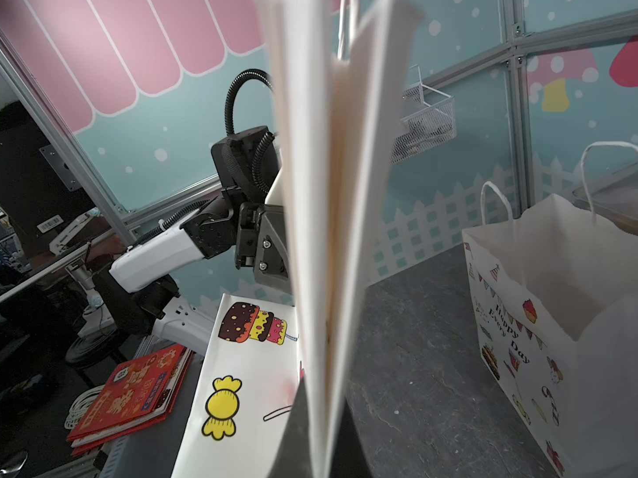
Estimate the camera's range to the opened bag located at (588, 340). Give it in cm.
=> The camera is 26.8 cm from the opened bag located at (588, 340).
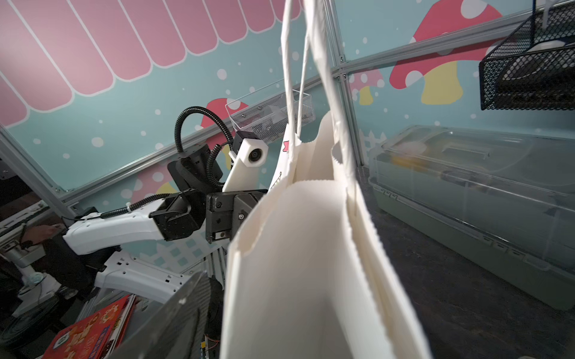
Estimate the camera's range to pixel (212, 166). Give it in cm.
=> The camera is 33.6 cm from pixel (212, 166).
